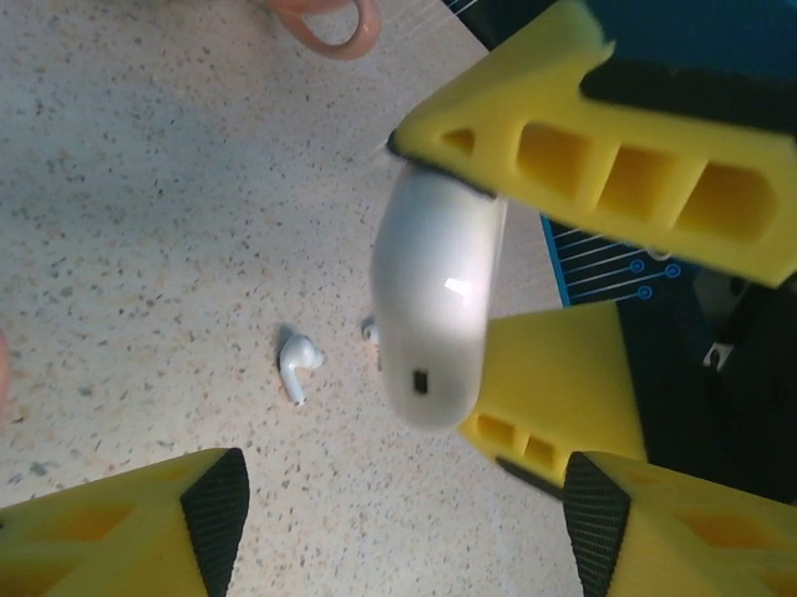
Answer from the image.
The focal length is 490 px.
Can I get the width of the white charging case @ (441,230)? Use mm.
about 21 millimetres
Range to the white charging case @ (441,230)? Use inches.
about 3.1 inches
